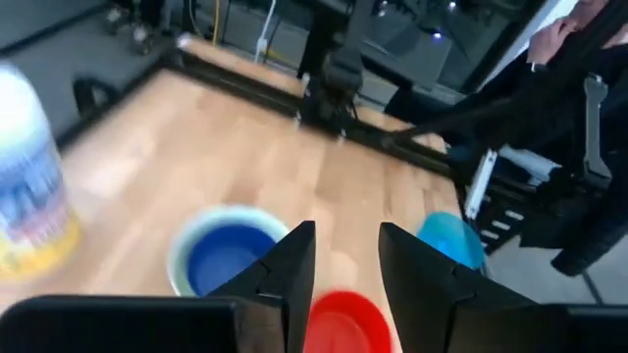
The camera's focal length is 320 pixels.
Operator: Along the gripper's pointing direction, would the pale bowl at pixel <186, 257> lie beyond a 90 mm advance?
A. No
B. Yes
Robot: B
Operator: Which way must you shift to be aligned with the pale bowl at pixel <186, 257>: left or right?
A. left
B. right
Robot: A
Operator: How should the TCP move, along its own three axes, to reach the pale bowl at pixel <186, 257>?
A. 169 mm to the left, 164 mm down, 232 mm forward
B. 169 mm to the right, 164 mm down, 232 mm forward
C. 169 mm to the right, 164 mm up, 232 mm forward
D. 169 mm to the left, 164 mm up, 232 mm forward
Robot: A
